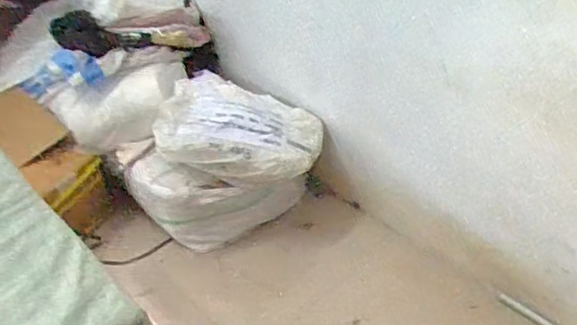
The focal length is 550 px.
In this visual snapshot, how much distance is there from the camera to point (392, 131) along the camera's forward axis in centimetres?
140.2

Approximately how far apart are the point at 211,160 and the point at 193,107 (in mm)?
133

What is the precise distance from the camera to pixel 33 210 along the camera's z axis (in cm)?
64.7

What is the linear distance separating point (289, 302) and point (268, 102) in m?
0.50

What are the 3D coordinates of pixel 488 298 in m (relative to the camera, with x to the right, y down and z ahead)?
(0.476, 0.323, 1.311)

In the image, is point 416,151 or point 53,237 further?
point 416,151

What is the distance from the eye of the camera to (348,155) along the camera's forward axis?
4.877ft

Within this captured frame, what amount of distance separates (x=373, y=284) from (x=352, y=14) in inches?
26.30

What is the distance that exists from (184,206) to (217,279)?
0.679 feet

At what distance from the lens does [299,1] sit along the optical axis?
1.21 metres

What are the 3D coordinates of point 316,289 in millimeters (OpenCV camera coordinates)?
(71, 319, 1386)

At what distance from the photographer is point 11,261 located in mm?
621

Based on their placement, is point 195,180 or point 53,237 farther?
point 195,180

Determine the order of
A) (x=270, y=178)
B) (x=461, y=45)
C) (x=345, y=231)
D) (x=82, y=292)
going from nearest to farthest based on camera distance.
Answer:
(x=82, y=292), (x=461, y=45), (x=270, y=178), (x=345, y=231)

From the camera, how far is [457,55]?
114.8 cm

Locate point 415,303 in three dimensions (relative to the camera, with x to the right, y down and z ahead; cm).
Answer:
(31.0, 34.3, 134.0)

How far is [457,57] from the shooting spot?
115.2 cm

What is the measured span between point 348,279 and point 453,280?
260 mm

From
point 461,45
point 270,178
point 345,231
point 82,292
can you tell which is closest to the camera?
point 82,292

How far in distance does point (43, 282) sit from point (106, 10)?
2.590 ft

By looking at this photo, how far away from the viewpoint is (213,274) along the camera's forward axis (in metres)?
1.39

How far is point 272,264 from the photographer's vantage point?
141.3cm

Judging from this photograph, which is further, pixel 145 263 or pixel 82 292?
pixel 145 263
